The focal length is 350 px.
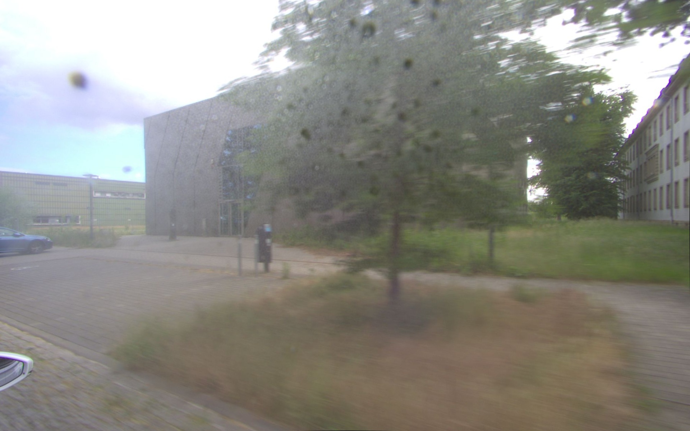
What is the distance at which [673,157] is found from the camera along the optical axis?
1209 inches

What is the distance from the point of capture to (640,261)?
925 cm

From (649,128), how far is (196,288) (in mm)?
51051

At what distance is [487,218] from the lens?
17.6 ft

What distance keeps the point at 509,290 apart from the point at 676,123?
116 ft

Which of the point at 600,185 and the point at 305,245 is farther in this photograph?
the point at 600,185

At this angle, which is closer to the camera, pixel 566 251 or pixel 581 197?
pixel 566 251

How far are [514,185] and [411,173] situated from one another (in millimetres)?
2561

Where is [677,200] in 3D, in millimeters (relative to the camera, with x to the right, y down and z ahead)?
(28165, -1733, 29948)

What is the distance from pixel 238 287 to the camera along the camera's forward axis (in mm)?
8240

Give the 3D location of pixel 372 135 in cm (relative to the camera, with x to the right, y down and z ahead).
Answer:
(43, -132, 557)

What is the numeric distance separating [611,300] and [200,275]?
31.5 feet

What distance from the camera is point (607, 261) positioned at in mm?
8771

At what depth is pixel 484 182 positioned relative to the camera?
5.34m

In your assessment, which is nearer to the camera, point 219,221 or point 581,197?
point 219,221

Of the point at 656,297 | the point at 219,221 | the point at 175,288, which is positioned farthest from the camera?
the point at 219,221

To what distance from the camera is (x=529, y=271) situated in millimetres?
8354

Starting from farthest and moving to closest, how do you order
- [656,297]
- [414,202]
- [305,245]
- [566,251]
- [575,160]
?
[305,245]
[566,251]
[656,297]
[575,160]
[414,202]

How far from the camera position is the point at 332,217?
17.0ft

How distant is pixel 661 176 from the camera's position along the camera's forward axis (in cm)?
3502

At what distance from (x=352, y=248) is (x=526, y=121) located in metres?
10.3

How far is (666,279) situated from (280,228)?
61.6 feet

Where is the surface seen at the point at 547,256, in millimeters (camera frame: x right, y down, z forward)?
(5238, 867, 9130)
